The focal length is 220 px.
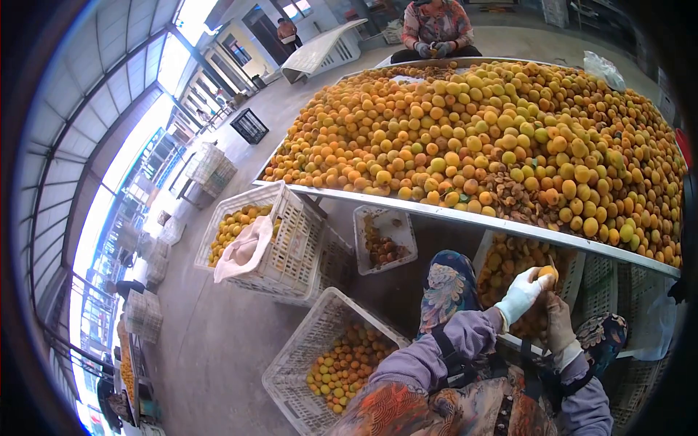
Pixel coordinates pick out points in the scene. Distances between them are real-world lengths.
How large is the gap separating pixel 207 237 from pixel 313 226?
539 mm

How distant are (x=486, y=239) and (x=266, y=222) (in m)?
0.684

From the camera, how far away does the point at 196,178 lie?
85.37 inches

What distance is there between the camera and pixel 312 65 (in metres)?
2.786

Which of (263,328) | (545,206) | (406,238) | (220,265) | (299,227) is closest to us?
(545,206)

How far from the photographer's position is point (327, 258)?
0.915 m

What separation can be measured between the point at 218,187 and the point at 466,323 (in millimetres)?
2944

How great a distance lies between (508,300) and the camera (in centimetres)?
31.0

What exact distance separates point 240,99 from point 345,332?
8047 millimetres

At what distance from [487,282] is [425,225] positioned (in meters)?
0.347

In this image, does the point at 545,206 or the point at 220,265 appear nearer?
the point at 545,206

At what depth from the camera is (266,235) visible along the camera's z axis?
62.4cm

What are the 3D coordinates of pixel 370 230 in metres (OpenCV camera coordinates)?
(0.058, 0.035, 1.115)

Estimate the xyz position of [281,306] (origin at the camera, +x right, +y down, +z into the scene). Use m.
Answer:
(-0.433, 0.468, 1.135)

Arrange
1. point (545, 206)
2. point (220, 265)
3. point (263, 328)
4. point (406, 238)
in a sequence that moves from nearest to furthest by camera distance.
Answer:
point (545, 206), point (220, 265), point (406, 238), point (263, 328)

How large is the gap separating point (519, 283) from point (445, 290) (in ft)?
0.509

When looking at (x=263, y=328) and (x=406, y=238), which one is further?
(x=263, y=328)

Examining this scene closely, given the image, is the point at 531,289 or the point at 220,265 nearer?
the point at 531,289

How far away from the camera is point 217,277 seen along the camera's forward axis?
53.0 centimetres

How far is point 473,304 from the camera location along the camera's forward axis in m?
0.406

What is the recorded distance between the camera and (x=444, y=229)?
850 millimetres

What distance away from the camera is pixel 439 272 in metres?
0.435

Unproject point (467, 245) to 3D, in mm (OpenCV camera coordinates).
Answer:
(434, 86, 811)
